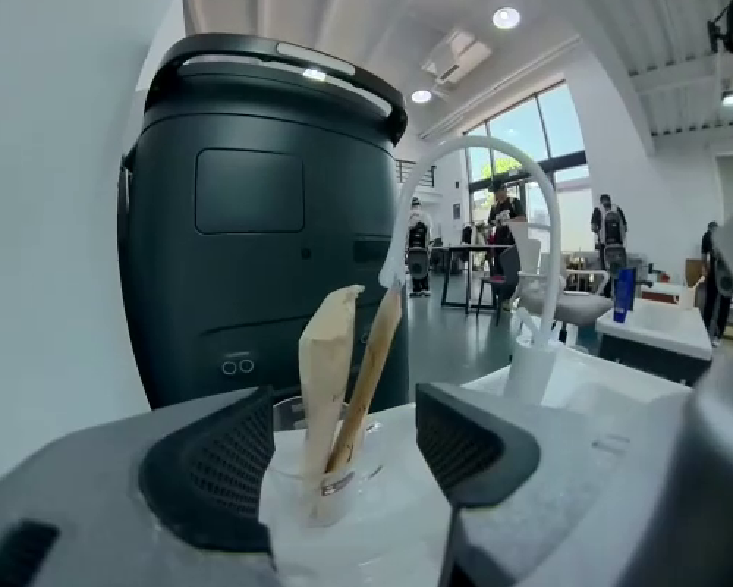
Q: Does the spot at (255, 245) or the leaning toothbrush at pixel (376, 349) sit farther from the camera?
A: The spot at (255, 245).
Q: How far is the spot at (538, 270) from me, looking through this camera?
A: Roughly 112.7cm.
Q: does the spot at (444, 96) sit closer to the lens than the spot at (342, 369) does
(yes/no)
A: No.
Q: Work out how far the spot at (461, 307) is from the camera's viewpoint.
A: Roughly 261.3cm.
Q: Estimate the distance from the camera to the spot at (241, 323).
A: Roughly 28.8cm.
